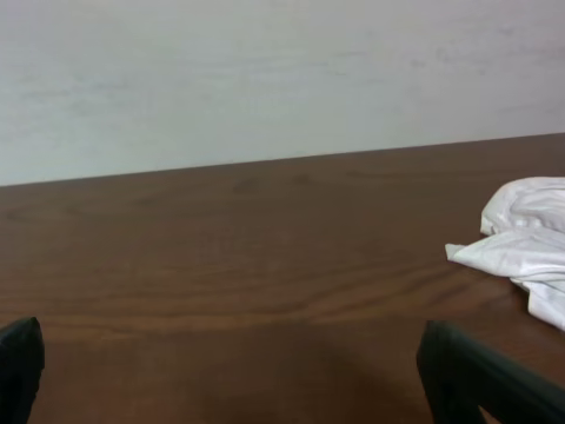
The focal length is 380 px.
**Could you work out how far sideways the hand must move to line up with the white garment seen at (545, 216)?
Options: right: 308 mm | left: 308 mm**
right: 308 mm

**gripper pushed 500 mm where it points... still short of the white garment seen at (545, 216)?
Options: Yes | No**
No

